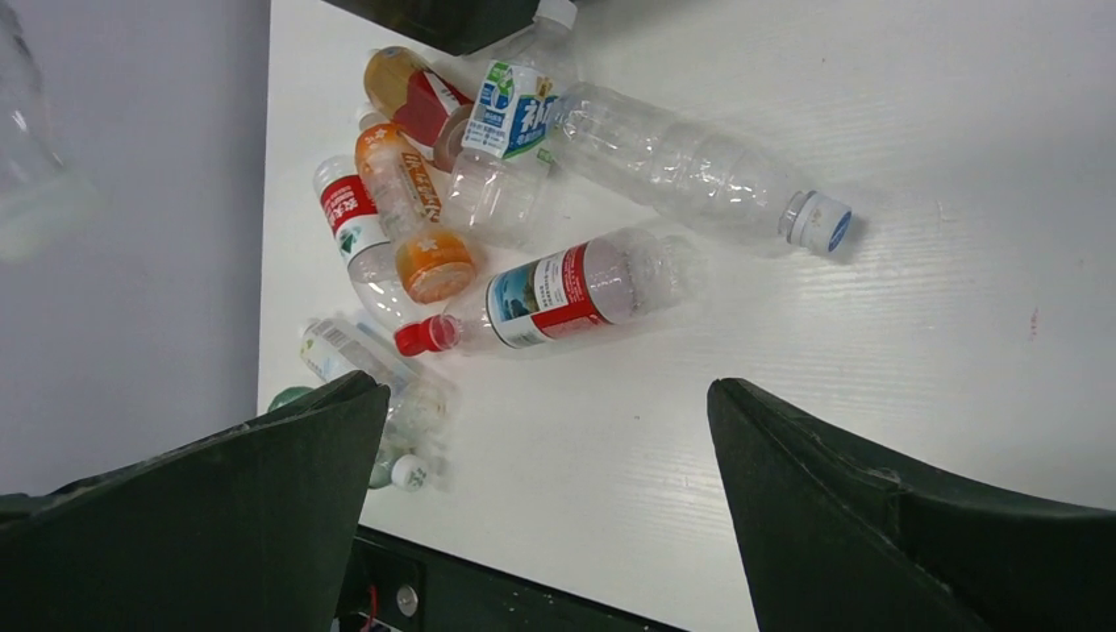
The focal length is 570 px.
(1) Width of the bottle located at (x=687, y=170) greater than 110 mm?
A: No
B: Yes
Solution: A
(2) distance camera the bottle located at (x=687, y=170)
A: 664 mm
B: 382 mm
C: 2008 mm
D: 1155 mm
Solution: B
